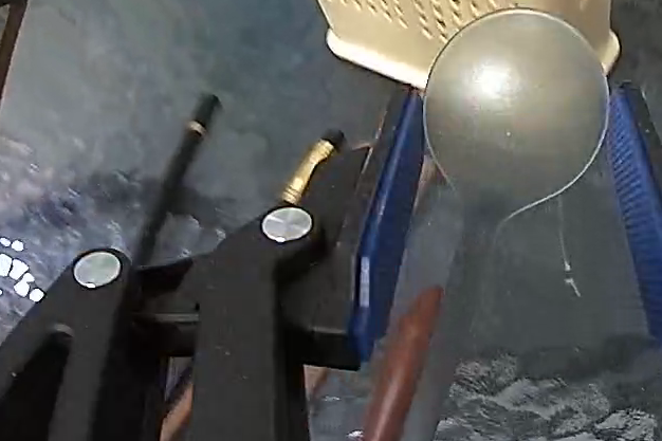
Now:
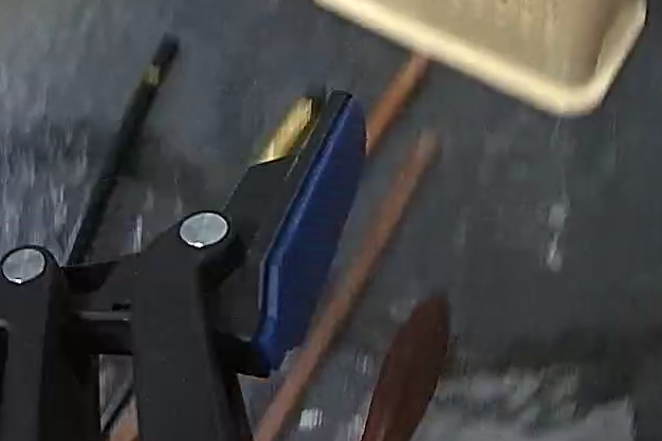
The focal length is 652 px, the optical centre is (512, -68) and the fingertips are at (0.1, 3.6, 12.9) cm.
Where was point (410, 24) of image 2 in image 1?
[411, 67]
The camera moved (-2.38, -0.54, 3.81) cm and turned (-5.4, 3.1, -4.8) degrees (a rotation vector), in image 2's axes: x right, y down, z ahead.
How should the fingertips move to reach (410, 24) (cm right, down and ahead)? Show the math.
In image 1: (411, 67)
Lens distortion: small
Without the rotation = (411, 67) rotated by (5.4, -3.1, 4.8) degrees = (368, -5)
Disparity in x = 368 - 410 = -42 px
Pixels from centre = 368 - 512 = -144 px
Depth = (focal length * move right - pixels from centre * move ahead) / disparity = (652 * (-2.38) - (-144) * 3.81) / (-42) = (-1551.76 - (-548.64)) / (-42) = -1003.12 / (-42) = 23.9 cm
Right of the camera = (x - centre x) * depth / focal length = (410 - 512) * 23.9 / 652 = -3.7 cm
Down from the camera = (y - centre y) * depth / focal length = (24 - (-68)) * 23.9 / 652 = 3.4 cm
Offset = (right, down, depth) - fingertips = (-3.7, 3.4, 23.9) - (0.1, 3.6, 12.9) = (-3.8, -0.2, 11.0) cm
Between the fingers? no
